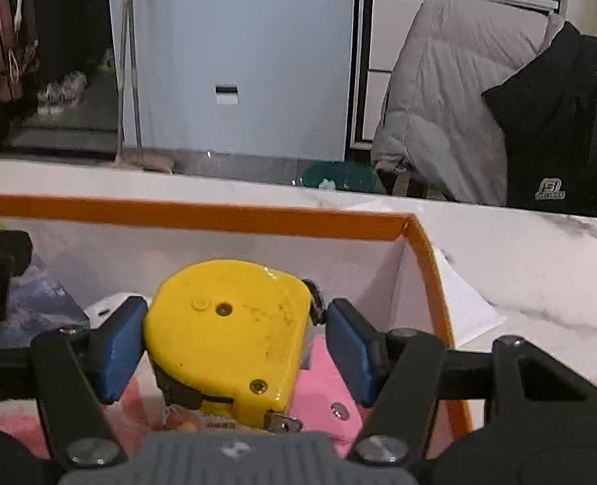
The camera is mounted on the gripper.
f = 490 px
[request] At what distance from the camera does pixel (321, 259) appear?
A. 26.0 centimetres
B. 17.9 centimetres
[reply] A. 26.0 centimetres
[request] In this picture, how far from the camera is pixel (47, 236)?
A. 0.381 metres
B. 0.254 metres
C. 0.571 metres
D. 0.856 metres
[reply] B. 0.254 metres
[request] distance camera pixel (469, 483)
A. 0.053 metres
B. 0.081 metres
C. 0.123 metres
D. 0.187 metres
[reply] A. 0.053 metres
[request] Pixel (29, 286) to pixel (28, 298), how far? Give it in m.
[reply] 0.009 metres
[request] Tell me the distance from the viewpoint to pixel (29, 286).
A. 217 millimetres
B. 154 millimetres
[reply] A. 217 millimetres
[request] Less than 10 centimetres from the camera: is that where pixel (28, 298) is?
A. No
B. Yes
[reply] A. No
